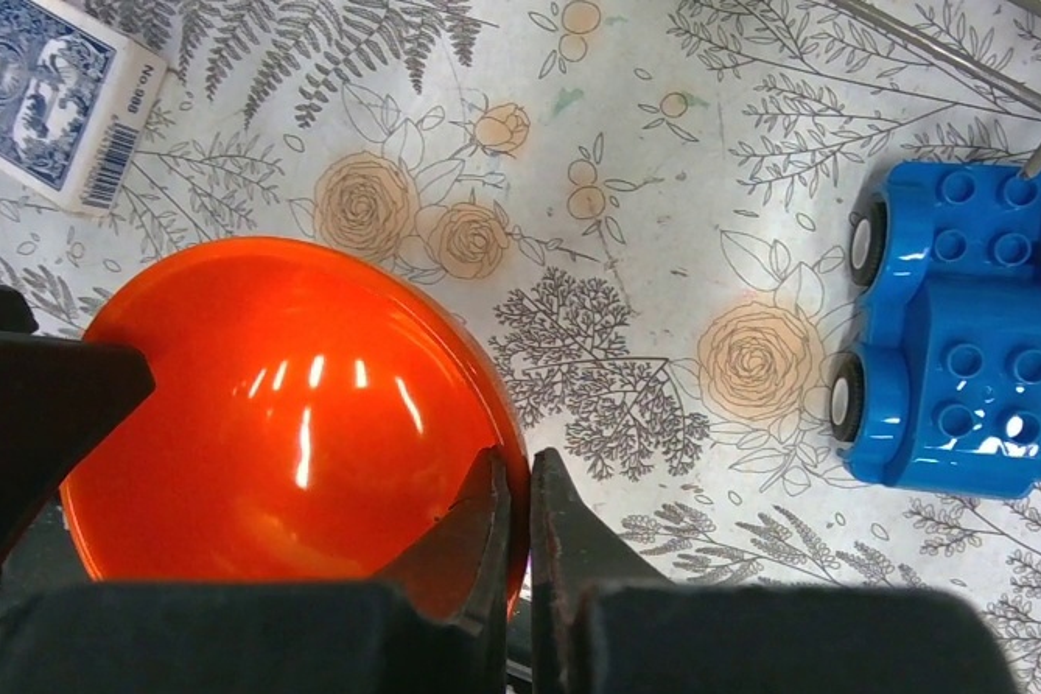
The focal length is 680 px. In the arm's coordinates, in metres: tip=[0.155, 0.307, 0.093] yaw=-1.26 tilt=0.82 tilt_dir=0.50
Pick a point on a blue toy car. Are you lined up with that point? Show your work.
Blue toy car: pixel (979, 248)
Going straight down, the gripper lands at: (573, 416)
Offset right in the picture ≈ 0.119 m
Offset up in the picture ≈ 0.053 m
Picture right, in the arm's axes = (cos(yaw), sin(yaw)) = (cos(-1.26), sin(-1.26)) = (0.306, -0.952)
Picture up, in the arm's axes = (-sin(yaw), cos(yaw)) = (0.952, 0.306)
Move = offset right × picture right + offset up × picture up = 0.119 × (0.306, -0.952) + 0.053 × (0.952, 0.306) = (0.087, -0.097) m
Goal = tip + move = (0.155, 0.307) + (0.087, -0.097) = (0.242, 0.210) m
Distance to move = √(0.087² + (-0.097)²) = 0.130 m
Lined up (within 0.02 m)? 0.130 ≥ 0.02, so no
